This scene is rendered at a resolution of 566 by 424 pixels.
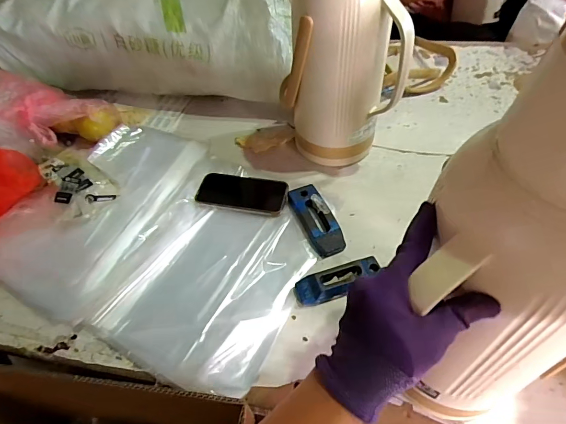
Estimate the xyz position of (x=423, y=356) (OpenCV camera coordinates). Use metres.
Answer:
(0.096, 0.099, 0.258)

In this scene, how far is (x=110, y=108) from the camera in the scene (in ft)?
2.560

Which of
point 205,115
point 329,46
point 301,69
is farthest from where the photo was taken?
point 205,115

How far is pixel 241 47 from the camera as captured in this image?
0.756 metres

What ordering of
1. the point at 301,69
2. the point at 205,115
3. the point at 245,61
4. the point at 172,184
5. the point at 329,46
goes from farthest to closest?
the point at 205,115 > the point at 245,61 > the point at 172,184 > the point at 301,69 > the point at 329,46

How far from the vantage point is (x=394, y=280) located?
10.54 inches

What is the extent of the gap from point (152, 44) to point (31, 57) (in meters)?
0.326

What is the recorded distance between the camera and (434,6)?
1.317 metres

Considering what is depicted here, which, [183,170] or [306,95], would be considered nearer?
[306,95]

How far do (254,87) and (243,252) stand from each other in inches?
14.89

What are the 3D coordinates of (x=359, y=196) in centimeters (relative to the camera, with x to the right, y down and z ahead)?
(13.9, -2.8, 68.6)

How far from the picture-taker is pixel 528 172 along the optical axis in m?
0.226

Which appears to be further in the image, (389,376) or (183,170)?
(183,170)

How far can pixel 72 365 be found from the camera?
1.678 feet

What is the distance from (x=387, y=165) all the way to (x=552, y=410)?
450mm

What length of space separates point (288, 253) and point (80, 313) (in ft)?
1.067

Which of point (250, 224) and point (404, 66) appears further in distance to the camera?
point (250, 224)

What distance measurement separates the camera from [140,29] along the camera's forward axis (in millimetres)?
752

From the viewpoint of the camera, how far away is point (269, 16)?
74.0cm

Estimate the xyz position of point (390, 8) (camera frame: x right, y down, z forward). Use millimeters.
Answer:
(147, -278, 514)

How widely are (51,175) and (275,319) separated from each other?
0.466 meters

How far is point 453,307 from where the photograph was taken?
26.6cm

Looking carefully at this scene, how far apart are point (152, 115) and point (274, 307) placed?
0.558 m
